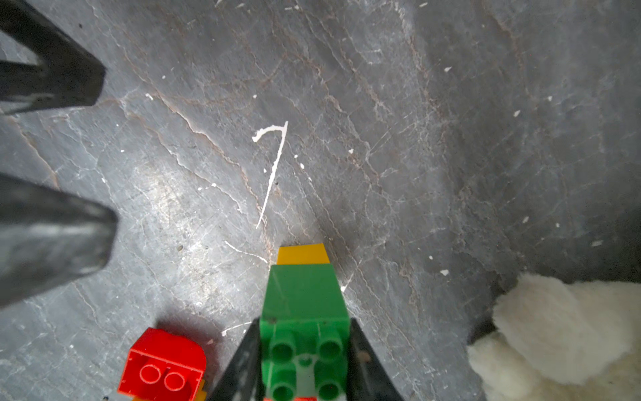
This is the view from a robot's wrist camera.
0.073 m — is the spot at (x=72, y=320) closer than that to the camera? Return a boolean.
False
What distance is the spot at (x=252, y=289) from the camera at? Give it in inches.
6.3 in
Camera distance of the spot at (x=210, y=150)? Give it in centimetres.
14.3 cm
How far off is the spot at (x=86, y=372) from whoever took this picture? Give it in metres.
0.164 m
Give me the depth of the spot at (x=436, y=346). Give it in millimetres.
178 mm
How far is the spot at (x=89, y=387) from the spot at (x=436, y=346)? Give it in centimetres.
26.5 cm
